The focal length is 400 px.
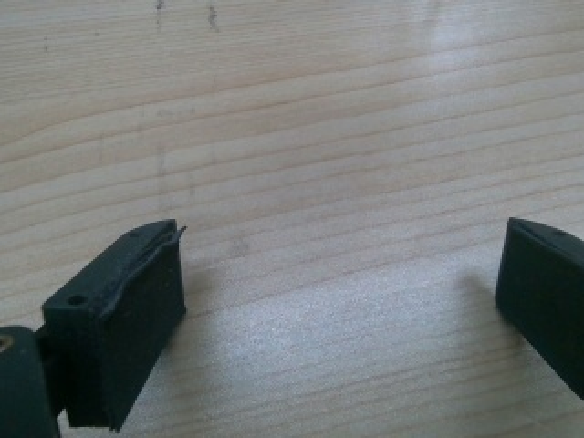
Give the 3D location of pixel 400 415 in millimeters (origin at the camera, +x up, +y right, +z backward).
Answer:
(-48, 27, -97)

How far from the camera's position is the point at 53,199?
0.412 ft

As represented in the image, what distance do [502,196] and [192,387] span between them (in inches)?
4.21

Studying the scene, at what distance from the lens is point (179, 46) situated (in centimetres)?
15.4

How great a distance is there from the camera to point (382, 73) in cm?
14.6

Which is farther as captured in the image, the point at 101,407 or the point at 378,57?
the point at 378,57

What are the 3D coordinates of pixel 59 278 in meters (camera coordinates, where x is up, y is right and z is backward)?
(-0.017, -0.067, -0.115)

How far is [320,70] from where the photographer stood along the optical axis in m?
0.147

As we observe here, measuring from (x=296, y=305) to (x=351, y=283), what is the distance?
17 millimetres

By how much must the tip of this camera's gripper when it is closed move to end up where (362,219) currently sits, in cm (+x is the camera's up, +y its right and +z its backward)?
(0.7, 1.0, -0.7)

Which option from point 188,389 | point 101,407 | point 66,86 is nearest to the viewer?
point 101,407

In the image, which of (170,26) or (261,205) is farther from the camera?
(170,26)

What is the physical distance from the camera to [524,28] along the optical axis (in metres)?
0.155

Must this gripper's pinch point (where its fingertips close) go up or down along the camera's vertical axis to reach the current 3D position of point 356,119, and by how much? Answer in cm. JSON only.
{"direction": "up", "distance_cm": 4.2}

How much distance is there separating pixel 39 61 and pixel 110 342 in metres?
0.140

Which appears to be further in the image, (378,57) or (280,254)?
(378,57)

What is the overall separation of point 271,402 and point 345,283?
1.45 inches

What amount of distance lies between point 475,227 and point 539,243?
40 millimetres

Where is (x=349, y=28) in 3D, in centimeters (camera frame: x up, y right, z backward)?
(7.6, 2.3, -15.7)

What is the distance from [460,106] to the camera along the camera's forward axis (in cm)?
13.8

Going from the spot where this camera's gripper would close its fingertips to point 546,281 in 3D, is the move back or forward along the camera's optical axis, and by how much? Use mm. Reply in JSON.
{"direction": "back", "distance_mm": 35}

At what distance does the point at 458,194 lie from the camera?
124 millimetres

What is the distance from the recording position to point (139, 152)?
0.435ft

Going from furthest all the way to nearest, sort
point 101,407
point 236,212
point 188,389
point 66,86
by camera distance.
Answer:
1. point 66,86
2. point 236,212
3. point 188,389
4. point 101,407

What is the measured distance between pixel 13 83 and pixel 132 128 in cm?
5.3

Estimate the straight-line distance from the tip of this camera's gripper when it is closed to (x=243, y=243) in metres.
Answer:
0.027

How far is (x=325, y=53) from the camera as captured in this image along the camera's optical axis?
15.1cm
